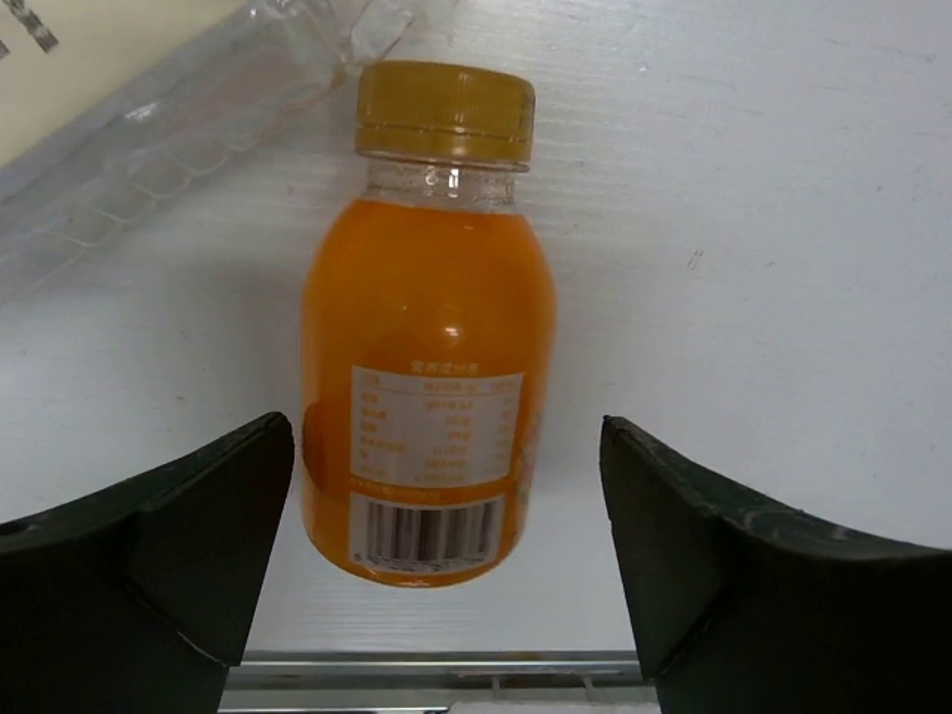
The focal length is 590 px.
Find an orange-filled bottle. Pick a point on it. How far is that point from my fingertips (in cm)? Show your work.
Where the fingertips would meet: at (443, 428), depth: about 14.9 cm
Orange-filled bottle: at (427, 327), depth: about 11.3 cm
Ahead = object depth - fingertip depth = 11.3 - 14.9 = -3.6 cm
Right of the fingertips: about -0.2 cm
Down from the fingertips: about -2.3 cm
Distance = sqrt(ahead^2 + right^2 + down^2) = sqrt((-3.6)^2 + (-0.2)^2 + (-2.3)^2) = 4.3 cm
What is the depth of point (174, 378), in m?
0.19
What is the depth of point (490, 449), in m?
0.13
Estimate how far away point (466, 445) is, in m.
0.12
